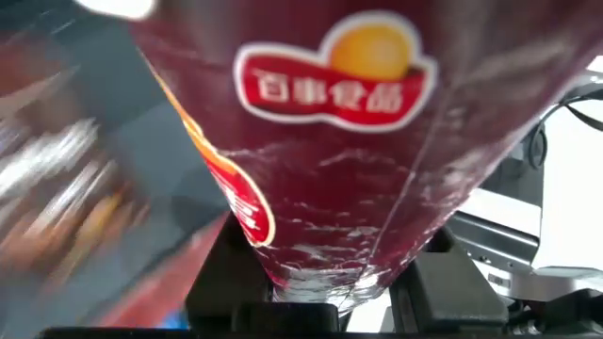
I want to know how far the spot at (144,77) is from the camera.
Approx. 34.6 cm
